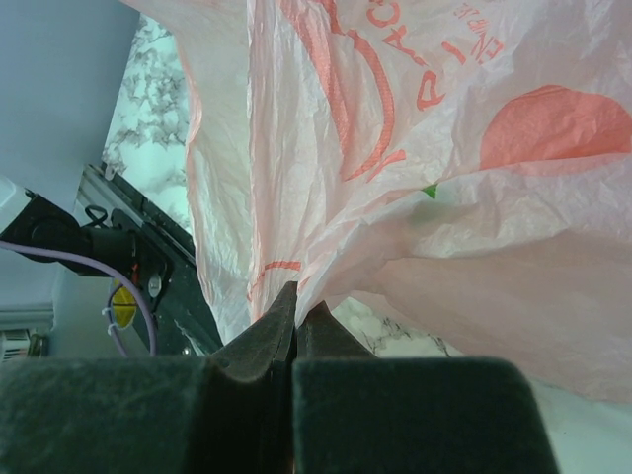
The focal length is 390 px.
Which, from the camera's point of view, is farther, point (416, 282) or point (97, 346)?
point (97, 346)

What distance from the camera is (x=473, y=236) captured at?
174 millimetres

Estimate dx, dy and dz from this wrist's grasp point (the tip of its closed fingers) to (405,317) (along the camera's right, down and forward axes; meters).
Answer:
(0.061, 0.030, 0.095)

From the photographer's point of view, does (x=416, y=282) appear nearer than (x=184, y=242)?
Yes

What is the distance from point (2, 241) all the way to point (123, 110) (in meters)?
0.306

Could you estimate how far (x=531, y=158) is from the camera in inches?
7.37

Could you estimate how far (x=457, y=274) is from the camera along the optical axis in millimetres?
204

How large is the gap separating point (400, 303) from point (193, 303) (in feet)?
0.876

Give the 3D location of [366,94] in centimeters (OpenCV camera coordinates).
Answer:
(2.9, -8.7, 23.3)

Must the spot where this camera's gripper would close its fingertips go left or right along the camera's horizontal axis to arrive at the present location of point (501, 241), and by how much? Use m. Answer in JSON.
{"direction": "right", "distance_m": 0.089}

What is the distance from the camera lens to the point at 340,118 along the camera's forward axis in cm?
22.6

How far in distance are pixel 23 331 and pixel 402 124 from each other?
828 mm

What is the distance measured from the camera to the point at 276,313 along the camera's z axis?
112 millimetres

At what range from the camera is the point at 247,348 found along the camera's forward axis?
86 mm

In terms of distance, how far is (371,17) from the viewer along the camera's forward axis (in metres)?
0.250

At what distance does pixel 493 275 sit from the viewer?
0.649 feet

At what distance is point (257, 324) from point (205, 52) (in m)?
0.234

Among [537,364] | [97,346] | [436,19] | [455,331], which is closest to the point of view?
[537,364]

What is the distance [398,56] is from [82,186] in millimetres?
669

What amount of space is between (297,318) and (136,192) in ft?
1.688

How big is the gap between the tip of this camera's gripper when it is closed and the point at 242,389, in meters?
0.106

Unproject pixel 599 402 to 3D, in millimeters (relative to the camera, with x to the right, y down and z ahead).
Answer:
(133, 77, 180)

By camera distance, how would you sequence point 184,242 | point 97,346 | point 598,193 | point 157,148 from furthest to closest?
point 97,346, point 157,148, point 184,242, point 598,193

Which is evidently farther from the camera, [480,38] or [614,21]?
[480,38]

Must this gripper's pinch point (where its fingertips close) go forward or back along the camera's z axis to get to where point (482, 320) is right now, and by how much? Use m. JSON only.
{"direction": "forward", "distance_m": 0.057}

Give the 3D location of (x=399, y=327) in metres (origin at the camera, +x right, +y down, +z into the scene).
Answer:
(0.053, 0.057, 0.253)

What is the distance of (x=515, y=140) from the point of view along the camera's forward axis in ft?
0.618
